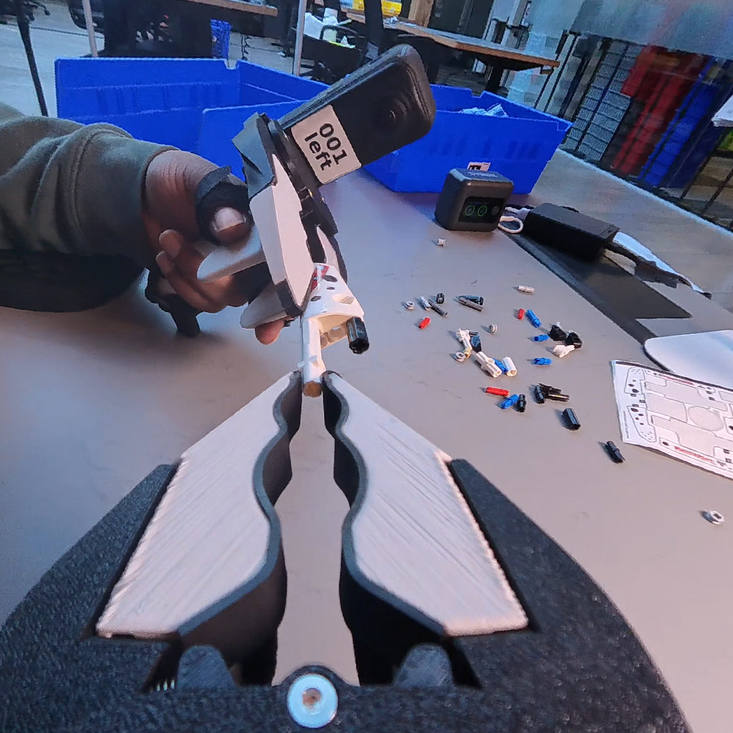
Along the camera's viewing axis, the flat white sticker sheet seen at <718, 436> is 34 centimetres out.
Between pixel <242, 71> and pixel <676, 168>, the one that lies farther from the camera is pixel <676, 168>.
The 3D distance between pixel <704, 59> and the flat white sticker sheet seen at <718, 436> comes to 529 centimetres.
